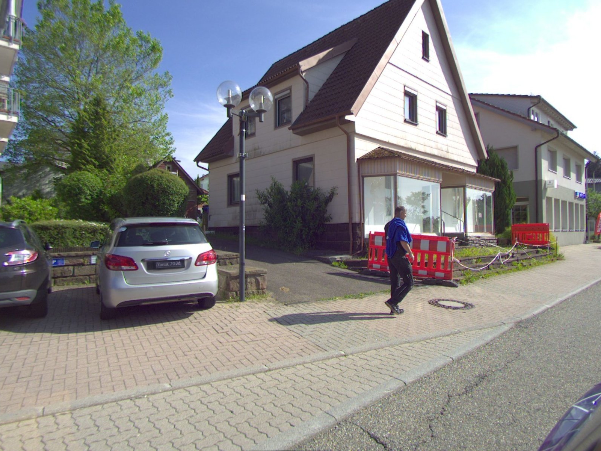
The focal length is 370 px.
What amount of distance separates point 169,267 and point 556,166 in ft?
88.7

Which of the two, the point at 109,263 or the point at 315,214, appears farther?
the point at 315,214

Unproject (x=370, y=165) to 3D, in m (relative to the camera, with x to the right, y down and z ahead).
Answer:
(2.19, -1.84, 11.89)

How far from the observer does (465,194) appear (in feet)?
56.9

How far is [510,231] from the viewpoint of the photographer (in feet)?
62.8

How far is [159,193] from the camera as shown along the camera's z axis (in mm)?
10736

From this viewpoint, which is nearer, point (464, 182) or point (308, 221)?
point (308, 221)

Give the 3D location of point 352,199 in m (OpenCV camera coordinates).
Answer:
(1.62, -0.79, 11.86)

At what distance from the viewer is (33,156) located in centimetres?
2797

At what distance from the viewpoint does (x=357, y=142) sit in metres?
11.8

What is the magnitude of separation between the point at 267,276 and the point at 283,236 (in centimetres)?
418

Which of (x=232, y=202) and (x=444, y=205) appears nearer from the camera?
(x=444, y=205)

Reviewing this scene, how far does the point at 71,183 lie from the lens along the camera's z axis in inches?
488

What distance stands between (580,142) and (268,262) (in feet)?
80.0

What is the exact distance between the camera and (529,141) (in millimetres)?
22684

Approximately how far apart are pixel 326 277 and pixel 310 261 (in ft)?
6.60

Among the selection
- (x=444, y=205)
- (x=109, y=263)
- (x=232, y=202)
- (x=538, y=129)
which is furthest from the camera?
(x=538, y=129)

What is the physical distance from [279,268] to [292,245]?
9.97 ft

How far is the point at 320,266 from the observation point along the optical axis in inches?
409

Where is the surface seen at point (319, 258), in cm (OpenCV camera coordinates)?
(58, 97, 1136)

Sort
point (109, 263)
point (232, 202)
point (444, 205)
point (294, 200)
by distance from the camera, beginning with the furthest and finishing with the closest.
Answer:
point (232, 202), point (444, 205), point (294, 200), point (109, 263)

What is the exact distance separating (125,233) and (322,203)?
22.6 feet

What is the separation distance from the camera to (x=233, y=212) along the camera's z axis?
16735 millimetres
